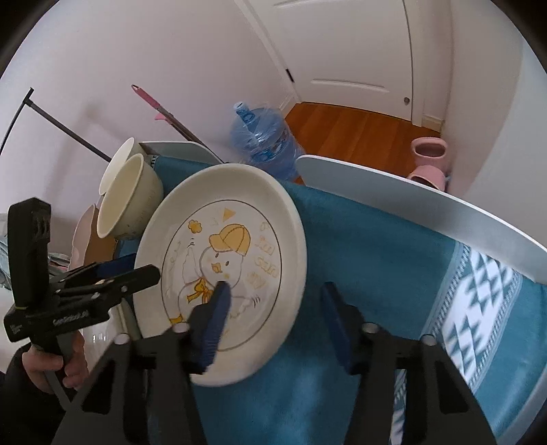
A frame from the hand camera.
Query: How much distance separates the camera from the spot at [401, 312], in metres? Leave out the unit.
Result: 0.112
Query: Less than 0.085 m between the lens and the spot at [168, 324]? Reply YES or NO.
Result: NO.
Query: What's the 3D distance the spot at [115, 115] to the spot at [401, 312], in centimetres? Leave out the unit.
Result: 94.4
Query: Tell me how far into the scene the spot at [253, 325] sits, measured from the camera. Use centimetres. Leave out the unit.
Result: 13.2
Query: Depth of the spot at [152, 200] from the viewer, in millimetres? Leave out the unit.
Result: 216
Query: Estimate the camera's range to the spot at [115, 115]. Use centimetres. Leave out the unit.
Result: 53.7
